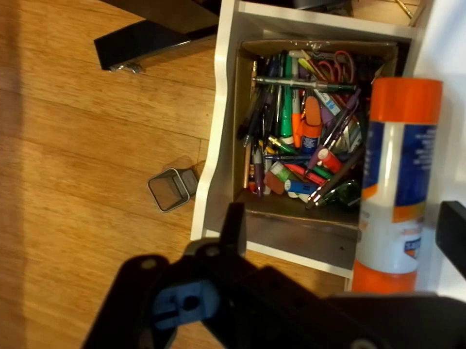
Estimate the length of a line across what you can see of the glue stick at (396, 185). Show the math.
Real size ≈ 3.2 cm
Endpoints: (362, 182), (428, 189)
Size in pixels = √((428 - 362)² + (189 - 182)²) = 66 px
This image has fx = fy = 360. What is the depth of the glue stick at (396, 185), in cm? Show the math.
Distance from the camera = focal length × real size / size in pixels = 360 × 3.2 / 66 = 17.5 cm
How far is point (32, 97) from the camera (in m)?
1.125
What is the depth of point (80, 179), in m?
1.144
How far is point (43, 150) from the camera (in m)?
1.156
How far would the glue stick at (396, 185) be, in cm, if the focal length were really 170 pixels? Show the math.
Distance from the camera = focal length × real size / size in pixels = 170 × 3.2 / 66 = 8.2 cm
